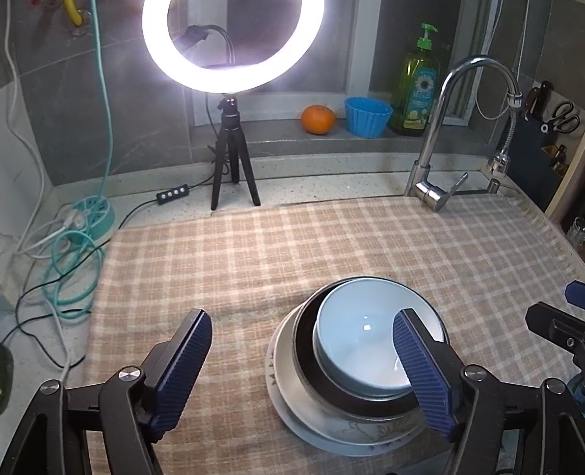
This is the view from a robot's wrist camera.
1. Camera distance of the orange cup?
The camera can't see the orange cup from here.
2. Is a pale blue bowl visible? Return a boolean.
True
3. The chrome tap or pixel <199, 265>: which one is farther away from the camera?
The chrome tap is more distant.
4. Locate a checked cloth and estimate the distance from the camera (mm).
<357, 245>, 467 millimeters
